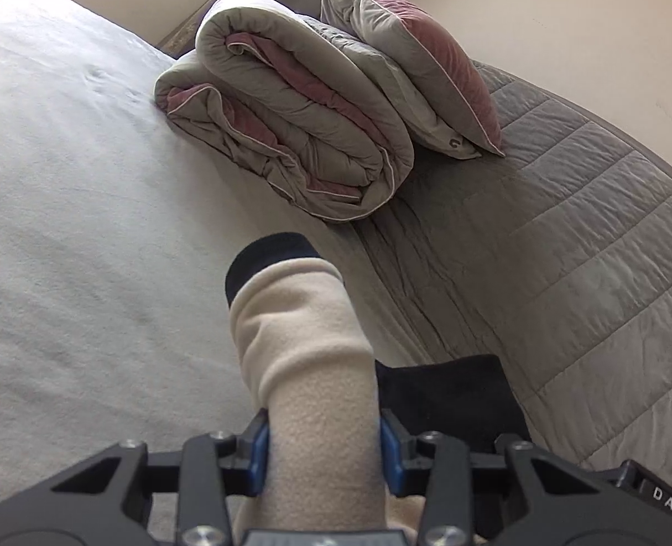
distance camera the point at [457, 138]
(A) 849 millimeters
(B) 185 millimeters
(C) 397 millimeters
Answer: A
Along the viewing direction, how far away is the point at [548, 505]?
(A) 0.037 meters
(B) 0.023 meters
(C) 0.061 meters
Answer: C
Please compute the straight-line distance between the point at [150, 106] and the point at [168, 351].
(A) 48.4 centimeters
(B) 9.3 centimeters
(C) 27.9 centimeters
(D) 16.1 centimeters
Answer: A
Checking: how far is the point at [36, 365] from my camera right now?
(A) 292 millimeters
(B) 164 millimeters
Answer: B
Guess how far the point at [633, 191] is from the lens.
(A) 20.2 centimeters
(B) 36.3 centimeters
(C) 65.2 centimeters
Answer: C
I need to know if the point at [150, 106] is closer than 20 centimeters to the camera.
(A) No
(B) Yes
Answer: A
